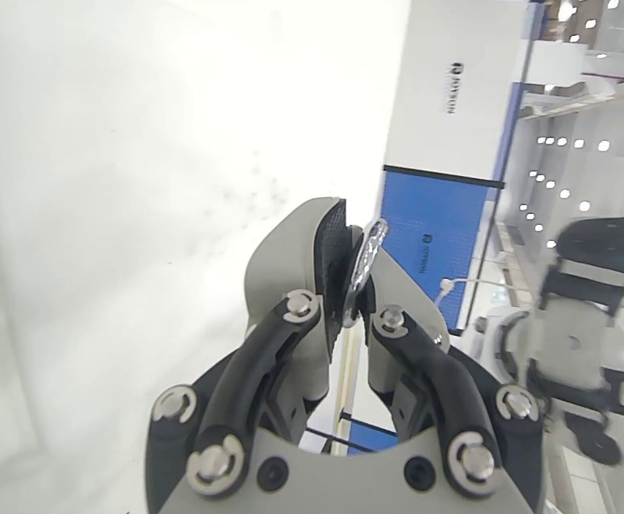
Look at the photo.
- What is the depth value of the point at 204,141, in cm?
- 20.1 centimetres
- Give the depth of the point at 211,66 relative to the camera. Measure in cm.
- 18.9 centimetres
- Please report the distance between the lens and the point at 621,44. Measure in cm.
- 697.0 centimetres
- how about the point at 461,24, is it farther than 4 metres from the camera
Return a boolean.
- false
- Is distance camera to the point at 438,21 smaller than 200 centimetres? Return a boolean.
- false
